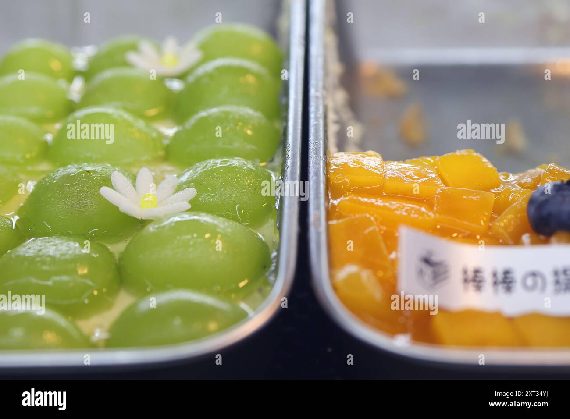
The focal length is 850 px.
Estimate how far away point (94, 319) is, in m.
0.143
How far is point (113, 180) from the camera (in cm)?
15.7
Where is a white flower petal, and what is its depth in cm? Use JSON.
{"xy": [165, 210], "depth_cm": 15.3}
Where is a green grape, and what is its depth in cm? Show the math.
Location: (195, 257)
Opposite edges: (121, 257), (269, 256)
Apparent size = sqrt((269 - 121)^2 + (257 - 256)^2) = 148 px
Real size ≈ 2.6 cm
Distance = focal length * real size / apparent size = 850 * 2.6 / 148 = 14.9 cm
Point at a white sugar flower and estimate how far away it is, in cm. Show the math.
Location: (146, 196)
Opposite edges: (99, 190), (191, 198)
Apparent size = sqrt((191 - 99)^2 + (198 - 190)^2) = 92 px
Real size ≈ 1.7 cm
Distance = focal length * real size / apparent size = 850 * 1.7 / 92 = 15.7 cm
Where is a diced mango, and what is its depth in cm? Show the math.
Location: (390, 211)
Opposite edges: (338, 203), (433, 219)
Apparent size = sqrt((433 - 338)^2 + (219 - 203)^2) = 96 px
Real size ≈ 1.7 cm
Distance = focal length * real size / apparent size = 850 * 1.7 / 96 = 15.1 cm
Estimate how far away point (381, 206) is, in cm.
15.0
